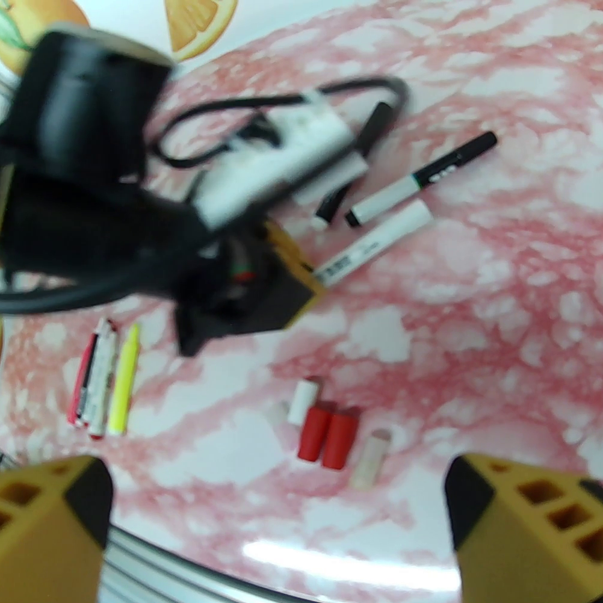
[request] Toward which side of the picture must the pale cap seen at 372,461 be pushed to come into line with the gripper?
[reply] left
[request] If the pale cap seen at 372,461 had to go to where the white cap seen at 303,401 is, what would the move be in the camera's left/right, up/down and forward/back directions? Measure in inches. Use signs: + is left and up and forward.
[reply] [1.7, 1.4, 1.3]
